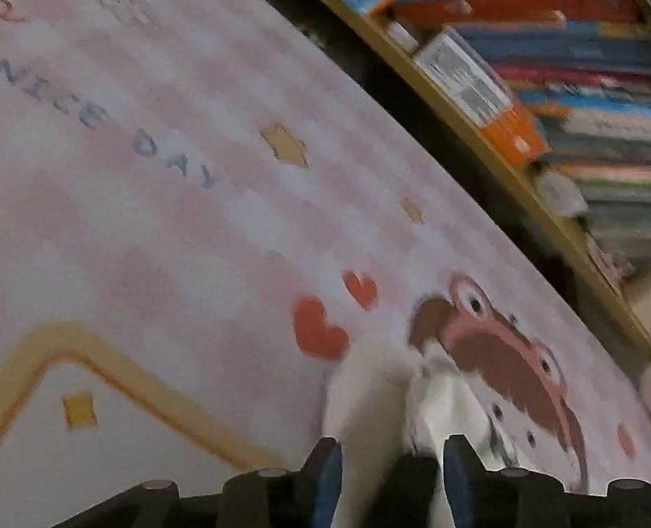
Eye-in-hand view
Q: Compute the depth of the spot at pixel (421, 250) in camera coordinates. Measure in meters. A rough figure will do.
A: 0.35 meters
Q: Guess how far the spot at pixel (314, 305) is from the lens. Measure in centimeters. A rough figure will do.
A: 26 centimeters
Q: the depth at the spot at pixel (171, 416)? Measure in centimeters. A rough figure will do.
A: 18 centimeters
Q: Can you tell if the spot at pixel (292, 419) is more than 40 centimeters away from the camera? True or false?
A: false
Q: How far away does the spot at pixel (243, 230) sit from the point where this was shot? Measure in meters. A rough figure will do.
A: 0.25 meters
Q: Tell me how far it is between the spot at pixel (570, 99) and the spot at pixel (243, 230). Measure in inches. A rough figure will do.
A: 15 inches
